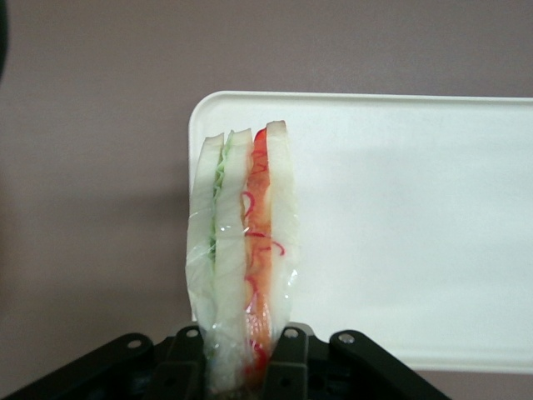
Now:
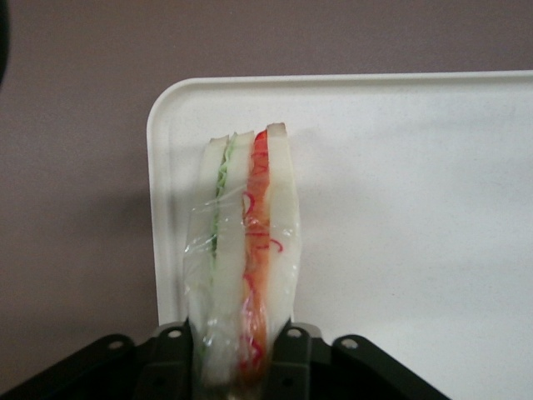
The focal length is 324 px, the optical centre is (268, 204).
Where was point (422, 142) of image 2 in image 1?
[382, 143]
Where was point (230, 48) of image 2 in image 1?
[249, 71]
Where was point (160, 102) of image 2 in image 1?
[197, 111]
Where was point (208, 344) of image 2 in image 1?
moved
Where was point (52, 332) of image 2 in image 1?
[107, 274]
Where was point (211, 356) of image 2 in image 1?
moved
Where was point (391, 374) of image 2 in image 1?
on the gripper
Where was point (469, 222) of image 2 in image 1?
[413, 199]
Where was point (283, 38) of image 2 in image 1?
[287, 65]
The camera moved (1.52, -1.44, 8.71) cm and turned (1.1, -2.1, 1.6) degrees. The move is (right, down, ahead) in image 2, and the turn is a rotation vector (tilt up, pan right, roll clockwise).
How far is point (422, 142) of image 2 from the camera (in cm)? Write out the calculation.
In image 1: (382, 143)
Lens distortion: small
Corrected for the turn = (382, 143) rotated by (-1.1, 2.1, -1.6) degrees = (393, 145)
Parallax in x = 393 − 422 = -29 px
Pixels from centre = 393 − 268 = 125 px
Depth = (focal length × move right − pixels from centre × move ahead) ÷ parallax = (324 × 1.52 − 125 × 8.71) ÷ (-29) = (492.48 − 1088.75) ÷ (-29) = -596.27 ÷ (-29) = 20.6 cm
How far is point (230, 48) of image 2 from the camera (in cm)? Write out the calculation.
In image 1: (249, 71)
Lens distortion: small
Corrected for the turn = (249, 71) rotated by (-1.1, 2.1, -1.6) degrees = (257, 79)
Parallax in y = 79 − 48 = 31 px
Pixels from centre = 79 − 204 = -125 px
Depth = (focal length × move down − pixels from centre × move ahead) ÷ parallax = (324 × (-1.44) − (-125) × 8.71) ÷ 31 = (-466.56 − (-1088.75)) ÷ 31 = 622.19 ÷ 31 = 20.1 cm
